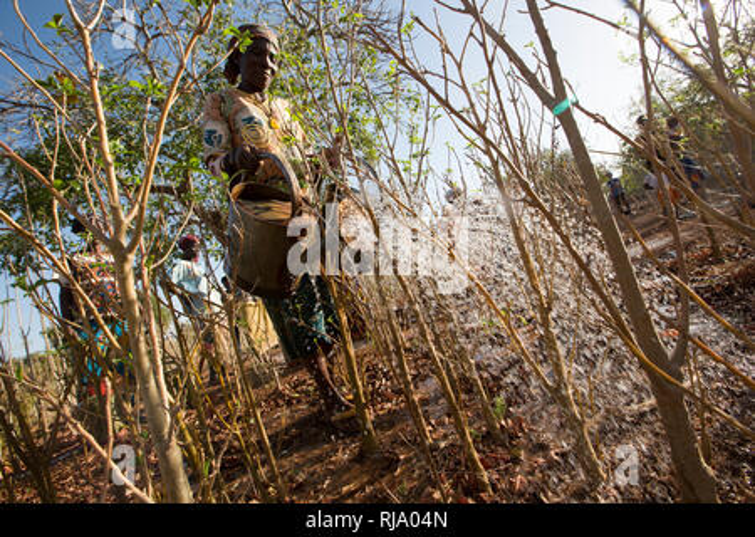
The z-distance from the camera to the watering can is 1.30 m.
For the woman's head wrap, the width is 0.20 m.
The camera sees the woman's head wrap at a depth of 1.91 m.
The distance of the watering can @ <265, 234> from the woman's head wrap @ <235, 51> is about 1.09 m.
